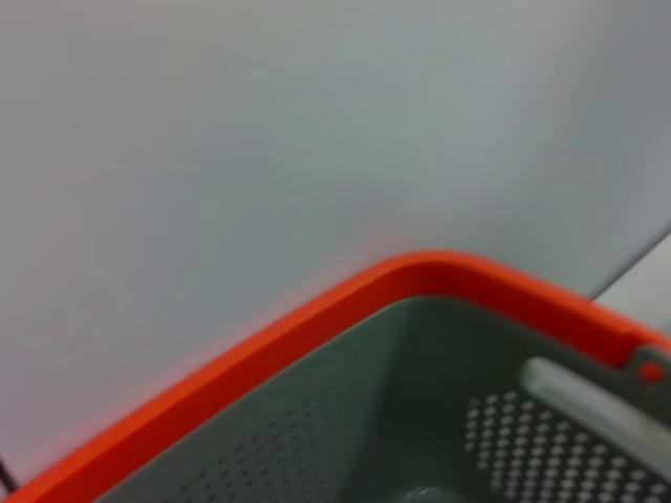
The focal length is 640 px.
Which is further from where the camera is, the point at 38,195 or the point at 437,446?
the point at 437,446

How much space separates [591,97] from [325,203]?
0.708 feet

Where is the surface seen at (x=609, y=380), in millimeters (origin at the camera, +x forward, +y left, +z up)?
(290, -126, -56)

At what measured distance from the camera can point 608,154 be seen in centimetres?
45.2

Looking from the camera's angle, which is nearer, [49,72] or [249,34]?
[49,72]

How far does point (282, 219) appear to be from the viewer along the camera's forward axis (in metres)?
0.28

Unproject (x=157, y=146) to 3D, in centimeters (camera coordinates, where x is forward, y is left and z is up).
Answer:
(22.7, 6.0, 3.9)

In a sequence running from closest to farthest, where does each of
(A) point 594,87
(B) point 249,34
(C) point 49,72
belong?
(C) point 49,72, (B) point 249,34, (A) point 594,87

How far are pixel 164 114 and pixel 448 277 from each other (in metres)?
0.17

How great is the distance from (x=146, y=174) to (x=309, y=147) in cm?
7.3

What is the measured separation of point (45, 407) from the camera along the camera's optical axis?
0.24 meters

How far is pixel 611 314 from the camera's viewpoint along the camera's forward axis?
0.28m

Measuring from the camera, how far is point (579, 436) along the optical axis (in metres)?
0.32

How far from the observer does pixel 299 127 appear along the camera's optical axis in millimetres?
263

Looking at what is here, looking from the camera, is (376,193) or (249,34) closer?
(249,34)

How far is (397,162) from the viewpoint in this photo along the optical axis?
31.1 cm

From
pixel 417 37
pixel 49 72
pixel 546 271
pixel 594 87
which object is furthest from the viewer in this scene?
pixel 546 271

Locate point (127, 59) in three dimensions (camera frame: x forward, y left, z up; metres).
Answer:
(0.207, 0.065, 0.063)

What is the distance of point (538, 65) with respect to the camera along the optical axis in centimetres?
35.2

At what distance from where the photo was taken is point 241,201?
0.855 ft

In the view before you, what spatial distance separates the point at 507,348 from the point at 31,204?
0.23 m

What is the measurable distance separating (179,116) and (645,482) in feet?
0.87

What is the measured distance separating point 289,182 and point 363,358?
0.12m
